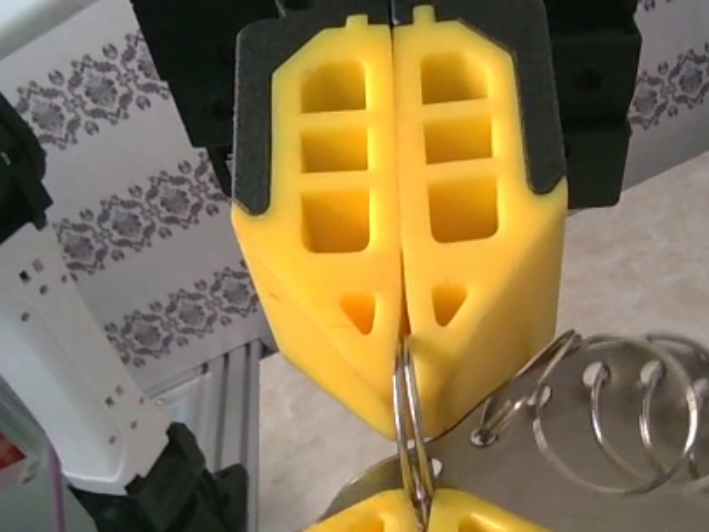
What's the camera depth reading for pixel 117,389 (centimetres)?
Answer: roughly 48.0cm
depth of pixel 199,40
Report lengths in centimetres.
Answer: roughly 14.2cm
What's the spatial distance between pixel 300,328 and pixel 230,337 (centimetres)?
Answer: roughly 77.7cm
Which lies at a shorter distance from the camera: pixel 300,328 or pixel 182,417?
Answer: pixel 300,328
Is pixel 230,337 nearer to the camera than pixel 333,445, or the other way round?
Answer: pixel 333,445
